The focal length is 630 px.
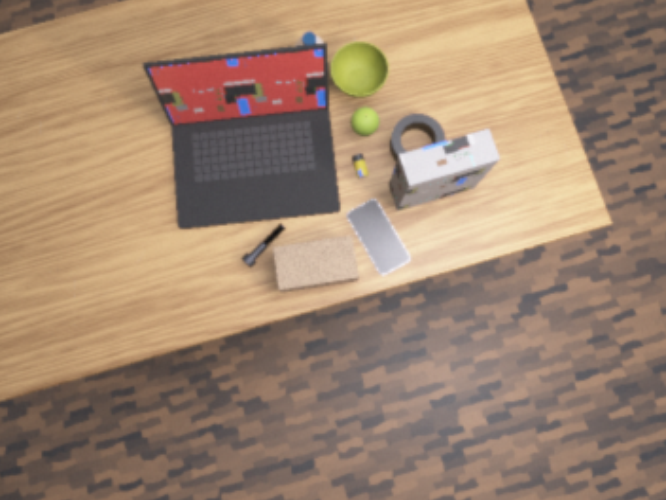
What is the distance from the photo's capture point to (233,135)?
1.380 meters

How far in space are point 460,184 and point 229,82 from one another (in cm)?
51.2

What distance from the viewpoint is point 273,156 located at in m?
1.374

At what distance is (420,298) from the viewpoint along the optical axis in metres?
2.261

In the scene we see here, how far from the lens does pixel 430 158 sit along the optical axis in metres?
1.168

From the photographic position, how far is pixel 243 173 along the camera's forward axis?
136.7 cm

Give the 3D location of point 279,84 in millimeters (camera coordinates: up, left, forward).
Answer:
(343, 112, 1285)

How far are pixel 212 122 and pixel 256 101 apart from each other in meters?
0.121

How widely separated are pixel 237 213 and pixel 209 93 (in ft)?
0.841

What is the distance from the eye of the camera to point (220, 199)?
1.358 meters

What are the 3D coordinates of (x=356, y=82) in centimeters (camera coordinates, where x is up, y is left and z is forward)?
(37.9, -5.2, 141.2)

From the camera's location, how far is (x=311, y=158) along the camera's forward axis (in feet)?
4.507

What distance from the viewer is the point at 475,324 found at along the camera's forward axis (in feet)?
7.374

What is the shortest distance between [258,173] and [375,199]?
261 millimetres

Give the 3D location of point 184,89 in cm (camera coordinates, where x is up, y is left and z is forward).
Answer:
(32.7, 30.3, 126.6)

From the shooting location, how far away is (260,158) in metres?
1.373
